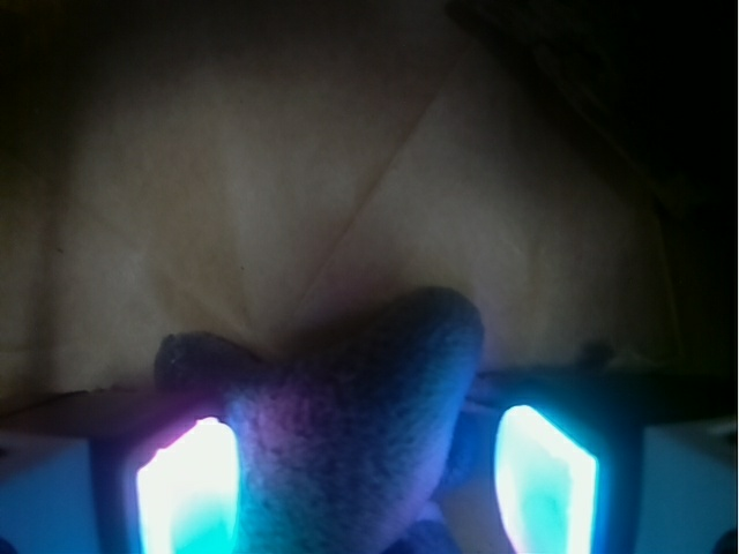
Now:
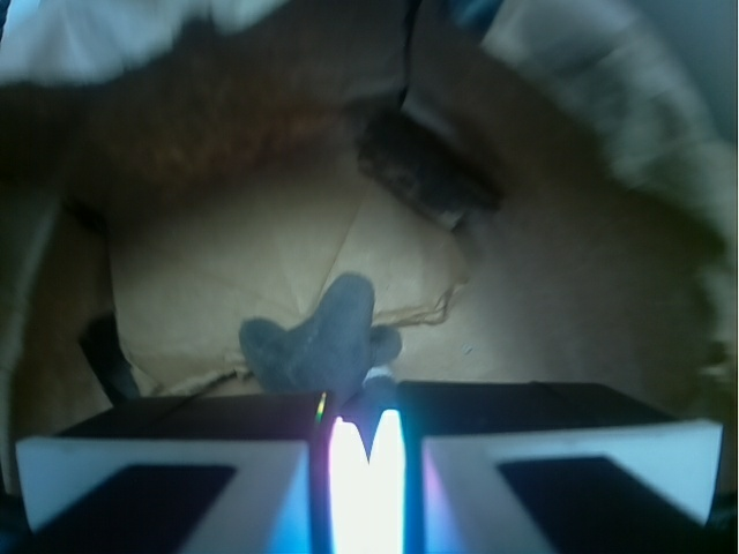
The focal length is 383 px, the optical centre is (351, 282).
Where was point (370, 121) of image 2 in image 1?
out of view
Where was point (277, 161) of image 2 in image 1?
out of view
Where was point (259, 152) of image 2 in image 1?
out of view
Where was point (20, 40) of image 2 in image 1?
out of view
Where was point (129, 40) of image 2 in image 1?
out of view
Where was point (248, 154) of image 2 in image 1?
out of view
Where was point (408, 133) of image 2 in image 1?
out of view
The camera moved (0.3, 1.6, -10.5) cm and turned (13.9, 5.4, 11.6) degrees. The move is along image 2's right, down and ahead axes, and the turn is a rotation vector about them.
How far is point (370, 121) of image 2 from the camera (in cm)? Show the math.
Match in image 1: out of view, so can't triangulate
Depth: about 16.7 cm
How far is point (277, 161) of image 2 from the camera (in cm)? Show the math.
Match in image 1: out of view, so can't triangulate
Depth: about 17.3 cm
